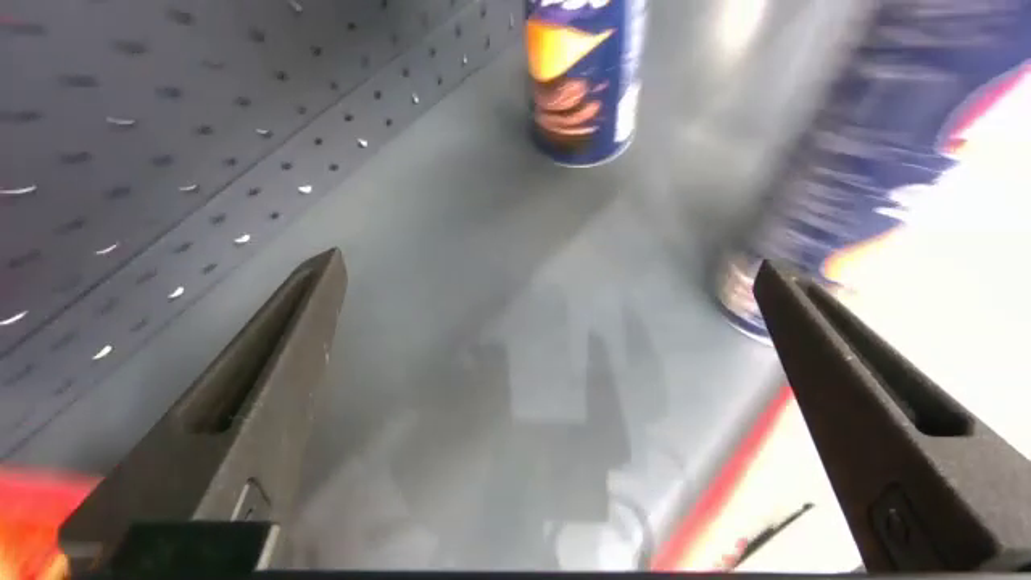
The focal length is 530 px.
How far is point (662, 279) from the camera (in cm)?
31.1
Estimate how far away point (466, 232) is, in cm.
34.6
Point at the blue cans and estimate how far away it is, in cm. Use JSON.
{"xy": [583, 79], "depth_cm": 28.4}
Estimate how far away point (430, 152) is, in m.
0.381
